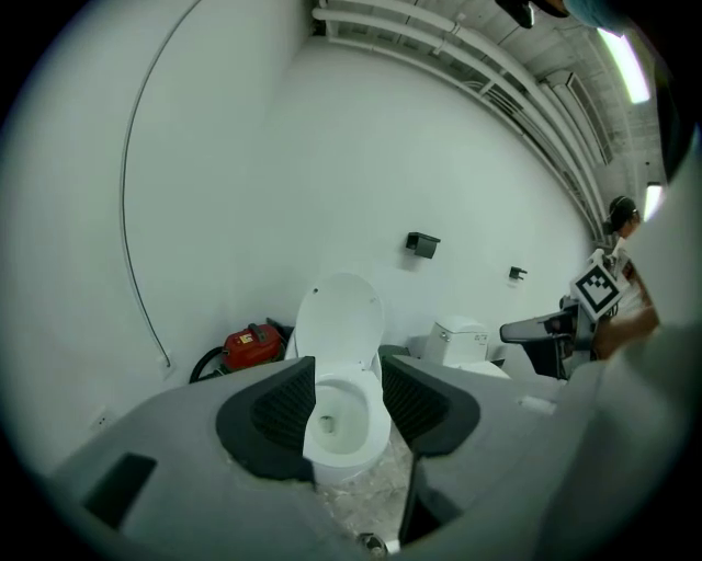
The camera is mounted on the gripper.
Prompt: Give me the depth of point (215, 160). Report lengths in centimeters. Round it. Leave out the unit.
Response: 52

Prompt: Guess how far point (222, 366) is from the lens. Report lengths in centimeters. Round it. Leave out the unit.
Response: 63

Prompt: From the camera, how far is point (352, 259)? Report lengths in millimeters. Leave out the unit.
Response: 1009

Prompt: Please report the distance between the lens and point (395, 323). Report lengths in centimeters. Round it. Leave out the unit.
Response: 114

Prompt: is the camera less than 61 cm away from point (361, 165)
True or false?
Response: false

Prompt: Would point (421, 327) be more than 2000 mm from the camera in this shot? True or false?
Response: false

